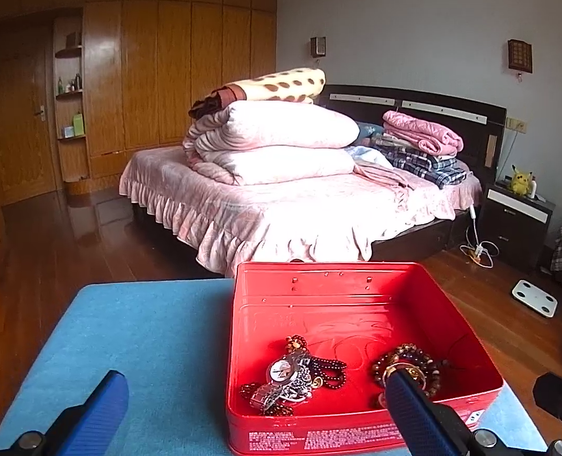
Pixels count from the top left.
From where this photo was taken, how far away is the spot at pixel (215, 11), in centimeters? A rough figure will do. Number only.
295

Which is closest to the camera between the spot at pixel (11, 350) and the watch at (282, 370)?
watch at (282, 370)

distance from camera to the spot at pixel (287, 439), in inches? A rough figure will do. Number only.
8

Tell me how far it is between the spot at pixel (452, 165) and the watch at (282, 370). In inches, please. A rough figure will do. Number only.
70

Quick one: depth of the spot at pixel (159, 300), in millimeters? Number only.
410

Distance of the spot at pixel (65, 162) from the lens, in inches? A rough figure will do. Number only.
109

